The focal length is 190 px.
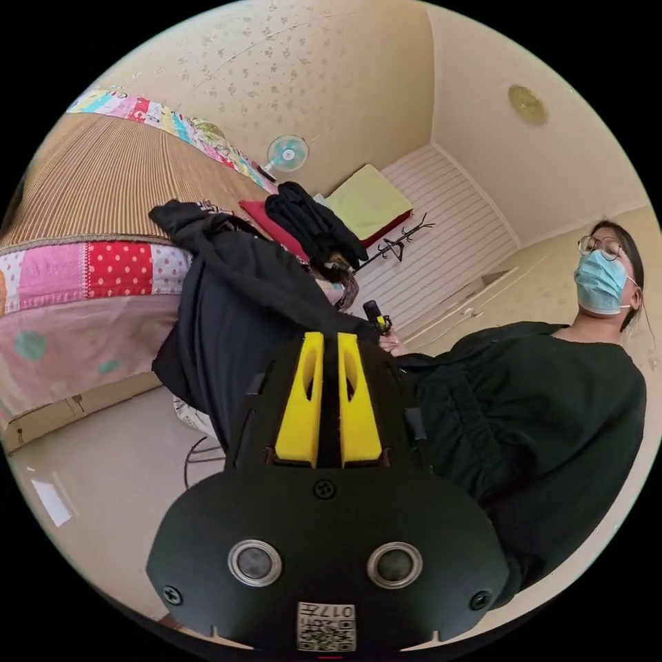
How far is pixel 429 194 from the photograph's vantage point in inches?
97.89

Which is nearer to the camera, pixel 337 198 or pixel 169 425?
pixel 169 425

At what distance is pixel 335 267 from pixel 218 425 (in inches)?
43.04

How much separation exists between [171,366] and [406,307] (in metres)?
3.148

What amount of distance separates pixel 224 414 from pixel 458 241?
11.750 feet

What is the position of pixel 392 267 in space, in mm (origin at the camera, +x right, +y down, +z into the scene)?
(925, -1123, 2930)

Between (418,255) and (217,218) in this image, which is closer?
(217,218)

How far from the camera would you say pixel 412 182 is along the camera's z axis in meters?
2.510

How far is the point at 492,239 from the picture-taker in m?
2.369

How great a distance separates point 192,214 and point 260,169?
1.920m

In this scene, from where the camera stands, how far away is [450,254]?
2650mm

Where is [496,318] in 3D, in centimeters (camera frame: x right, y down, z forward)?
(117.4, -13.4, 111.7)

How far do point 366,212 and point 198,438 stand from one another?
3208 mm

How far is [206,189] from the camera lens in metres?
0.505

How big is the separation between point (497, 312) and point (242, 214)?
1737mm

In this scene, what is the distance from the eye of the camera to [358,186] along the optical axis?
2490mm

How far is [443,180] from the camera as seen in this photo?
235.1 centimetres

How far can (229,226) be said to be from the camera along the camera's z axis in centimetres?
32.2

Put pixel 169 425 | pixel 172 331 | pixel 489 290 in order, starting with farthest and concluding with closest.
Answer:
1. pixel 489 290
2. pixel 169 425
3. pixel 172 331

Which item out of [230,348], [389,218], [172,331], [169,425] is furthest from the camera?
[389,218]

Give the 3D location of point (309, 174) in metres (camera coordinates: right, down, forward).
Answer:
(-0.336, -2.263, 2.133)

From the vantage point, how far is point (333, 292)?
1.223m

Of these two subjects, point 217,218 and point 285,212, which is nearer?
point 217,218
